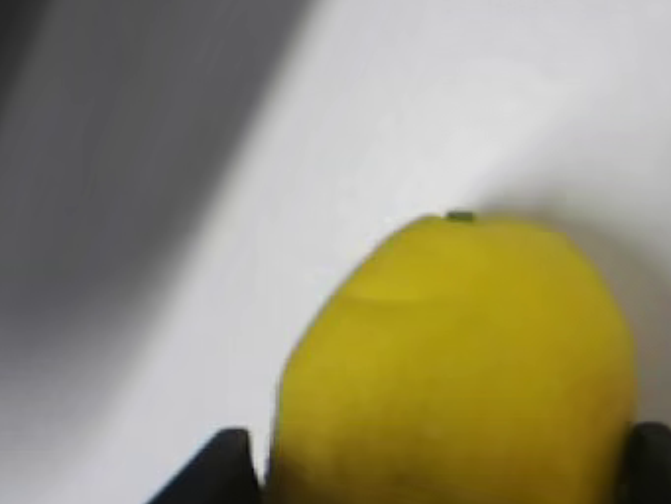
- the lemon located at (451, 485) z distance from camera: 9.5 centimetres
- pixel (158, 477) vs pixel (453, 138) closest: pixel (453, 138)
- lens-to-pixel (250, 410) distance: 16.2 centimetres
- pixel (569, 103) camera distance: 13.2 centimetres
